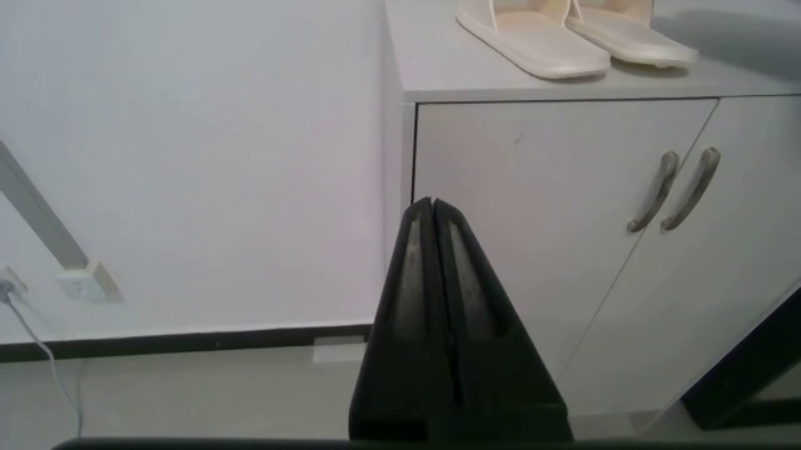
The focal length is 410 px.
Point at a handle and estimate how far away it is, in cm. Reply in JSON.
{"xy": [710, 158], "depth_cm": 38.2}
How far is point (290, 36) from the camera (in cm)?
56.8
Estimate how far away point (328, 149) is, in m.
0.681
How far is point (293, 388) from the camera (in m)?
0.964
